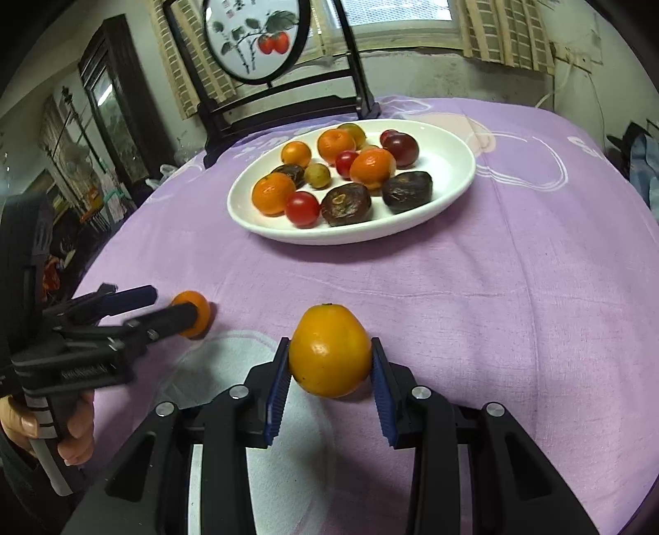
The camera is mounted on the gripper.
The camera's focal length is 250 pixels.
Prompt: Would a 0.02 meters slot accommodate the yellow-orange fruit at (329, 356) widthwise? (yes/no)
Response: No.

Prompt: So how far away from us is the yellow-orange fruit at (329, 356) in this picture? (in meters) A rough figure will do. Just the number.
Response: 0.10

